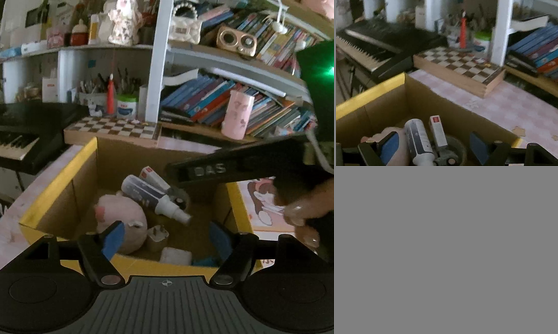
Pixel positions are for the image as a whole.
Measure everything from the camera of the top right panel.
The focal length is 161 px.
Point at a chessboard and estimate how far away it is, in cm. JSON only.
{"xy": [461, 67], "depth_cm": 46.5}
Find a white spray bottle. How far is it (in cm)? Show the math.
Location: (418, 142)
Opposite edges: (409, 153), (431, 145)
Apparent size = √((431 - 409)² + (153 - 145)²) = 23 px
Real size ≈ 3.2 cm
Distance from the camera = focal length × real size / apparent size = 161 × 3.2 / 23 = 22.4 cm
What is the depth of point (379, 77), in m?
0.504
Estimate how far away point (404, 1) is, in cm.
95.4
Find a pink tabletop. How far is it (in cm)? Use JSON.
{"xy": [525, 112], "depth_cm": 37.5}
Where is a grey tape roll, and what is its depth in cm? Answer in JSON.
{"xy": [462, 152], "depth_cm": 24.3}
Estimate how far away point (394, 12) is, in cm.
95.9
